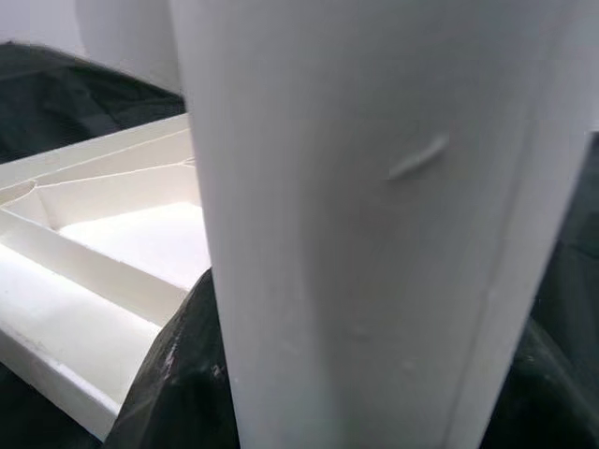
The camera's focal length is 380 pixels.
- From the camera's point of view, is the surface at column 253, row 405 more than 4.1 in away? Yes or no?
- No.
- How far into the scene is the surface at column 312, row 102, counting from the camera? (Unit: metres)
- 0.052 m.
